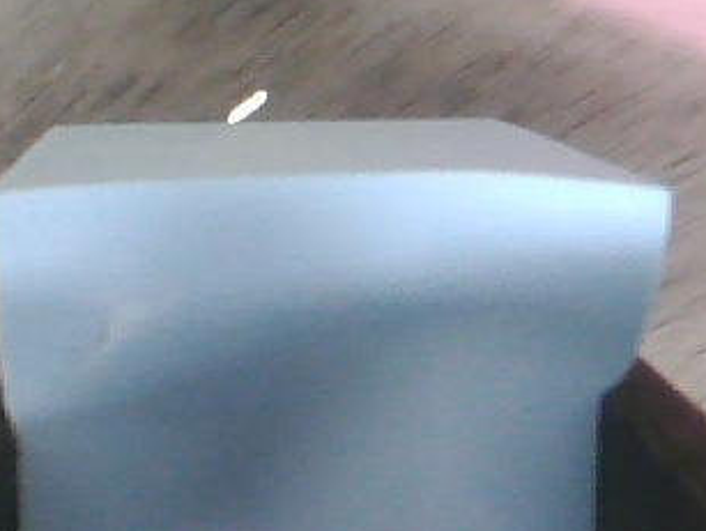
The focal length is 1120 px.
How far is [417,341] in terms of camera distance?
10.1cm

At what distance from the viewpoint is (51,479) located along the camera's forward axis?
0.326ft

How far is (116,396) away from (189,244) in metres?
0.015

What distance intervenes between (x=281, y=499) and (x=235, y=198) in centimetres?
2.8

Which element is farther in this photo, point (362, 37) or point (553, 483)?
point (362, 37)

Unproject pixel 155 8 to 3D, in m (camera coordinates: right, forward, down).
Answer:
(-0.037, 0.209, -0.049)

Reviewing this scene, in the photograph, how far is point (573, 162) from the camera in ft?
0.379

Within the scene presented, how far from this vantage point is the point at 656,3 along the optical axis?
0.199 meters

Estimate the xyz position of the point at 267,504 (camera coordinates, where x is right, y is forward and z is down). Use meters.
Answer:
(-0.008, 0.103, 0.021)

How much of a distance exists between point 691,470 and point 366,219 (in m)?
0.033

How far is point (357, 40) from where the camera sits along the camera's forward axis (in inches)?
8.56

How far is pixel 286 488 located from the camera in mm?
103

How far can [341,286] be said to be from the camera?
0.099 meters

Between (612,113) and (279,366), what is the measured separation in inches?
5.80

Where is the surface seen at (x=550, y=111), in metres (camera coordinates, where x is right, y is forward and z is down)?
(0.040, 0.226, -0.031)

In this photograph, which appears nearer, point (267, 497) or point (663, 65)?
point (267, 497)

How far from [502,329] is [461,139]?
0.100 ft

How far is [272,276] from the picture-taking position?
9.7 cm

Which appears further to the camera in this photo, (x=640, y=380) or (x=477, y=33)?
(x=477, y=33)

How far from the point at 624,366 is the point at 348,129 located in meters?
0.042

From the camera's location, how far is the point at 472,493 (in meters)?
0.106
